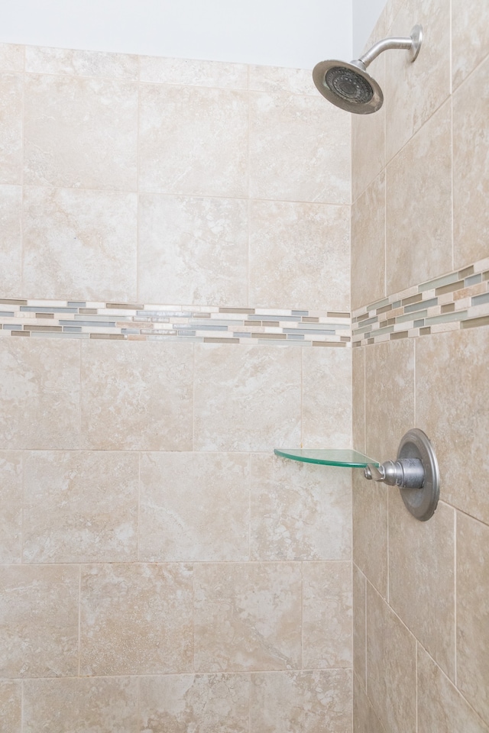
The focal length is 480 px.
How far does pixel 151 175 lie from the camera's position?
1.46 metres

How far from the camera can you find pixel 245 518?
1462 millimetres

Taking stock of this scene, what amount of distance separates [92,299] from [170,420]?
1.42ft

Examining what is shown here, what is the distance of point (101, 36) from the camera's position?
1.45 m

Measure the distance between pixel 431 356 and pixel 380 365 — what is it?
0.94ft

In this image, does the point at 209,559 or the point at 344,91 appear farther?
the point at 209,559

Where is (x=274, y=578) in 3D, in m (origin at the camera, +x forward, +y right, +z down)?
(1.46, 0.09, 0.64)

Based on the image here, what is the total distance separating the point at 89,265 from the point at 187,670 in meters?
1.24

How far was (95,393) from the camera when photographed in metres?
1.44

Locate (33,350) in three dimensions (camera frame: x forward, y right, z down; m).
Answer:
(1.43, -0.63, -0.05)

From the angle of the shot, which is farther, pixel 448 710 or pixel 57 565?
pixel 57 565

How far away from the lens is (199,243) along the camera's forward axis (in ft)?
4.83

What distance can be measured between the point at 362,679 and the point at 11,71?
6.66 feet

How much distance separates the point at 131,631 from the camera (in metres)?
1.42

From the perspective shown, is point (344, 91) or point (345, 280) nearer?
point (344, 91)

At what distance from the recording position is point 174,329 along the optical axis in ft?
4.81

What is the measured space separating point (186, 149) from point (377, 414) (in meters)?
0.97

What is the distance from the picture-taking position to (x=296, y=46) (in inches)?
59.5

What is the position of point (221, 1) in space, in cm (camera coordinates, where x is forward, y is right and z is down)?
(150, -7, -114)

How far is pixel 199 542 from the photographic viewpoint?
1.45 metres

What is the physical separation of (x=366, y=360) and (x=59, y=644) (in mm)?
1213
